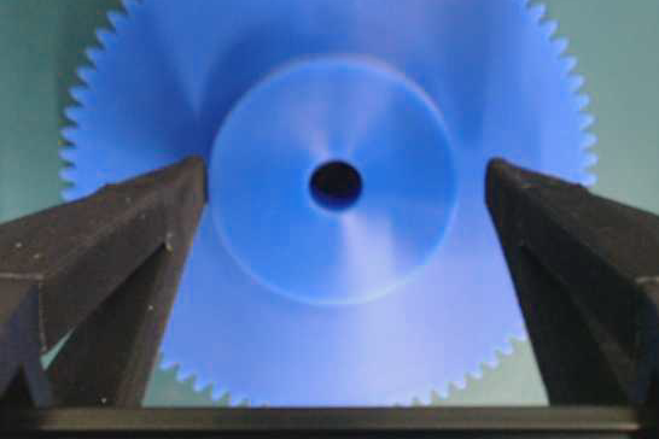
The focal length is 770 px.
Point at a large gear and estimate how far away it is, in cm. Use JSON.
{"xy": [337, 17], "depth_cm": 17.5}
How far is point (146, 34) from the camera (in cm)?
17.3
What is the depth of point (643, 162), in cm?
20.7
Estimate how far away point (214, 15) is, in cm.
17.3
